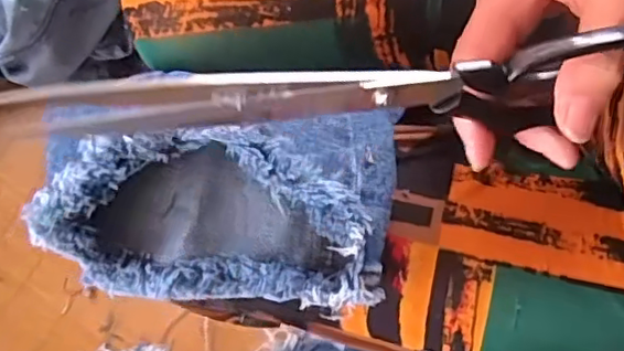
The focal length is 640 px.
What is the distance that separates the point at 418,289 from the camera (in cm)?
31.1

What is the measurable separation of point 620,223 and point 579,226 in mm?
23

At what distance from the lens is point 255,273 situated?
0.282 meters

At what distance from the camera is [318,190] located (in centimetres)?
27.3

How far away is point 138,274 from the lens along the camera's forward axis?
0.282 metres

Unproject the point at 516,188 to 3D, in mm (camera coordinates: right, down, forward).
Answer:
(113, 7, 339)

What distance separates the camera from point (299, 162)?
10.91 inches

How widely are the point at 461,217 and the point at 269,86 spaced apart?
0.140 m

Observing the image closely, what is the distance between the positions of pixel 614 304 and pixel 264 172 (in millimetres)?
191

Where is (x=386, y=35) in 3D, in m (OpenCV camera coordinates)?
(0.042, -0.076, 0.340)

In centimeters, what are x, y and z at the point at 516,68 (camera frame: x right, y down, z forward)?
(8.0, -4.1, 23.6)

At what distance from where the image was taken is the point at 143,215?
0.979 feet

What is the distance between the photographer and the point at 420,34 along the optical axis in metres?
0.343

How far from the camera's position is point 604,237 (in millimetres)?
322

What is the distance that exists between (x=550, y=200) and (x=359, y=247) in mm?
120

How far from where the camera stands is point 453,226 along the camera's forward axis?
0.314 meters
